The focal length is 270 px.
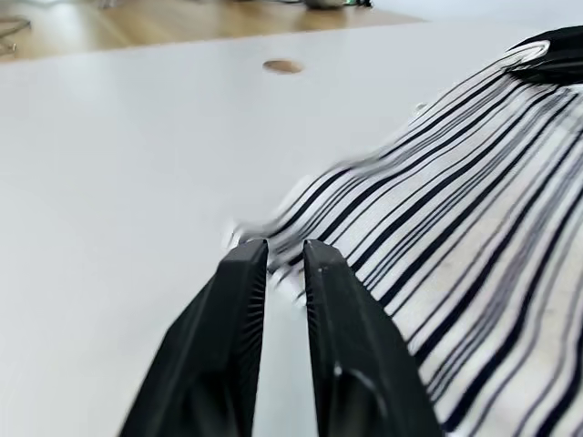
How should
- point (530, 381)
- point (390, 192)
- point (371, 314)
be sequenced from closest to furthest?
point (371, 314) < point (530, 381) < point (390, 192)

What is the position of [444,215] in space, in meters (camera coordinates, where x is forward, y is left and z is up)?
(0.159, -0.087, 0.011)

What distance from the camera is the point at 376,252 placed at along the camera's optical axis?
13.6cm

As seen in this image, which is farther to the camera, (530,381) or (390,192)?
(390,192)

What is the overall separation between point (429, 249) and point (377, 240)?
0.091 ft

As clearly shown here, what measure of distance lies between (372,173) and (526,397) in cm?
13.1

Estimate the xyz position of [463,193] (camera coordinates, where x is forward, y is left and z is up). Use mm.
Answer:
(171, -105, 25)

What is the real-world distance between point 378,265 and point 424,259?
0.026 meters

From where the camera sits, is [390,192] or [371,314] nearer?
[371,314]

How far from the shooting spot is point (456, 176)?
0.592 ft

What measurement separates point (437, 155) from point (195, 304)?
194mm

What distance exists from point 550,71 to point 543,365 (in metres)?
0.221

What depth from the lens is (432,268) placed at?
136 mm

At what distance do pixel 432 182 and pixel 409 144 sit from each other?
43 mm

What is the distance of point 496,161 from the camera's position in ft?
0.622

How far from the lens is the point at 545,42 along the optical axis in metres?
0.207

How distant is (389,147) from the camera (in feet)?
0.657

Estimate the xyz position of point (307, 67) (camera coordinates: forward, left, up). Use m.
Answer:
(0.332, -0.016, 0.200)

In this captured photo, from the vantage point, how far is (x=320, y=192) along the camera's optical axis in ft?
0.518

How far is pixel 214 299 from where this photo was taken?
6.2 centimetres

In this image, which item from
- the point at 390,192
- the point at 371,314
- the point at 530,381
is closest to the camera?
the point at 371,314

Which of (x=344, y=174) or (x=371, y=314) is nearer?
(x=371, y=314)

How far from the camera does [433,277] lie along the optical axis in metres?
0.132
